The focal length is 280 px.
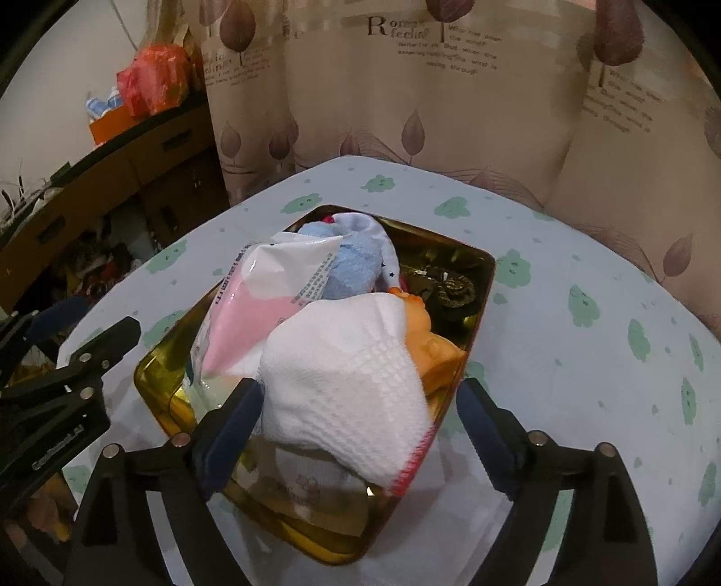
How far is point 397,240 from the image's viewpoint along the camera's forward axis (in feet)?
0.82

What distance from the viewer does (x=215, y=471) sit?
0.06 meters

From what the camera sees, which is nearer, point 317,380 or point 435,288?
point 317,380

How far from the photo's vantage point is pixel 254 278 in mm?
133

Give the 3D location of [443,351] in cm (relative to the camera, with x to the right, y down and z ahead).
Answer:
(4.7, 2.6, 15.1)

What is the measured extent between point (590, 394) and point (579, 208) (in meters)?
0.29

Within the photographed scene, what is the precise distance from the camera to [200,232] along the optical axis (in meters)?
0.33

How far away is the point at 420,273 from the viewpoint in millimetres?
236

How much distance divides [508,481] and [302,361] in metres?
0.09

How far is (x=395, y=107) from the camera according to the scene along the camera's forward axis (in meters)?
0.40

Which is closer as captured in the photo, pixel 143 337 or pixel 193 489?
pixel 193 489

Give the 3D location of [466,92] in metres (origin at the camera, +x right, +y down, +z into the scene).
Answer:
(0.158, -0.316, 0.299)

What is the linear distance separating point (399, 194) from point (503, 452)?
0.38 meters

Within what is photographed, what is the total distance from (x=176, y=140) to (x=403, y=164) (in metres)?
0.61

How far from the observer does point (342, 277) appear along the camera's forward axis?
0.17m

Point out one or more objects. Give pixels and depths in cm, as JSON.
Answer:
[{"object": "wipes pack", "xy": [266, 293], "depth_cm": 13.6}, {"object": "gold tray", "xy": [485, 271], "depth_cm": 20.9}]

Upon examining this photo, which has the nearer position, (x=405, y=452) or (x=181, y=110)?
(x=405, y=452)

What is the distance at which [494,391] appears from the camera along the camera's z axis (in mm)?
181
